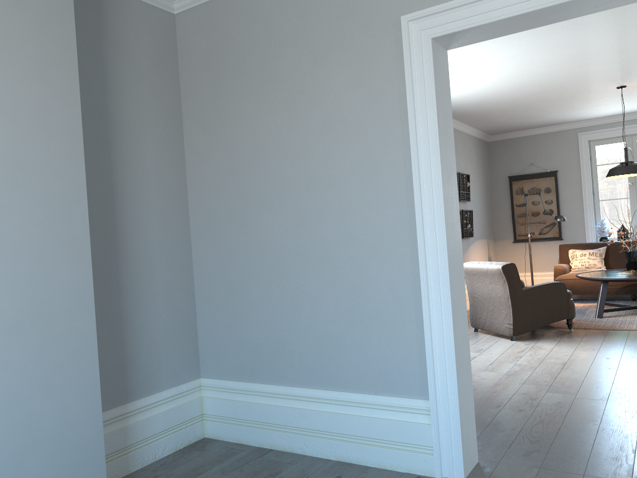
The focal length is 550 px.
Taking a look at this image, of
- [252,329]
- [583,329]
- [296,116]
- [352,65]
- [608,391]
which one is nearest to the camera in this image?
[352,65]

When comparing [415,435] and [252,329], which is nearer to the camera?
[415,435]

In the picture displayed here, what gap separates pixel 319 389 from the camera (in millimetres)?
2987

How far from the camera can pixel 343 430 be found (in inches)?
113

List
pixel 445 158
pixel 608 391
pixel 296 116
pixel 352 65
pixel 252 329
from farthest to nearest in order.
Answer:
pixel 608 391 > pixel 252 329 > pixel 296 116 > pixel 352 65 > pixel 445 158

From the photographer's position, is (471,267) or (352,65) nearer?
(352,65)

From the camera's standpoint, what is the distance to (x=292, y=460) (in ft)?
9.67

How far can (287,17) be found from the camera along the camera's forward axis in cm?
303

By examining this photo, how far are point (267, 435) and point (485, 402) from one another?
151 cm

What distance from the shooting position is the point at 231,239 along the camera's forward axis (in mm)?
3301

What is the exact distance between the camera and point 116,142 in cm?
305

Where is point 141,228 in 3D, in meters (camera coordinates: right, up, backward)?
(-1.01, 0.04, -3.16)

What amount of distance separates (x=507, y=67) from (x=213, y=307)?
391cm

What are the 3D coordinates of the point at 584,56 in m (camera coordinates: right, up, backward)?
(2.56, 1.72, -5.31)

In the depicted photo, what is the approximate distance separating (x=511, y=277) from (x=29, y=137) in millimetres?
4590

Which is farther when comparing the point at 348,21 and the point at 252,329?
the point at 252,329

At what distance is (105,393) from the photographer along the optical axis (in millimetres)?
2886

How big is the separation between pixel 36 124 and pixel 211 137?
1.14 meters

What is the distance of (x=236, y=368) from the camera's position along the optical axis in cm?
331

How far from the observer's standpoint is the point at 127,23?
3170 mm

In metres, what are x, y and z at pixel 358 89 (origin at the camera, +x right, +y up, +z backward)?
(0.20, 0.74, -2.81)

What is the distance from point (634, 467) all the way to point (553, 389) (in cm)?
130

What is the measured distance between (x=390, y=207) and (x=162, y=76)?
5.48 ft
